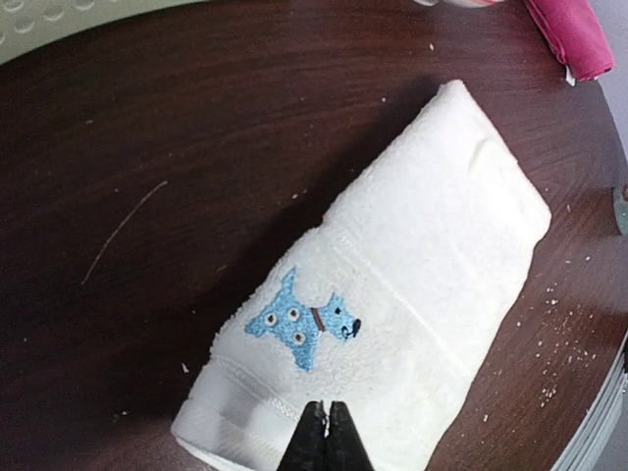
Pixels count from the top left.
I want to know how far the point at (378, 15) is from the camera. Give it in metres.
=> Depth: 0.186 metres.
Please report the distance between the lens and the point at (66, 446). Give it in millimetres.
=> 93 millimetres or so.
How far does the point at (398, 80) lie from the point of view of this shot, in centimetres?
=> Maybe 18.4 centimetres.
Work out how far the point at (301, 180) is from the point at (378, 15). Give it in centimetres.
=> Estimated: 14.0 centimetres.
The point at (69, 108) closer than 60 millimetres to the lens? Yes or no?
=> no
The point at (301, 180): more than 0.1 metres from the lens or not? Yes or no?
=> yes
